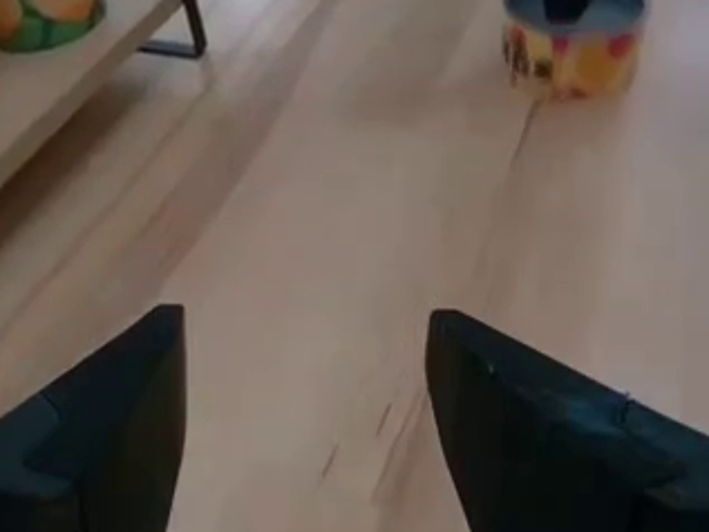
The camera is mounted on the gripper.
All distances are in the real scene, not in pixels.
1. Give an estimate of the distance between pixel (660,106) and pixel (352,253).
0.163 meters
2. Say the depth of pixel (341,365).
0.258 meters
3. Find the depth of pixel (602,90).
0.349 meters
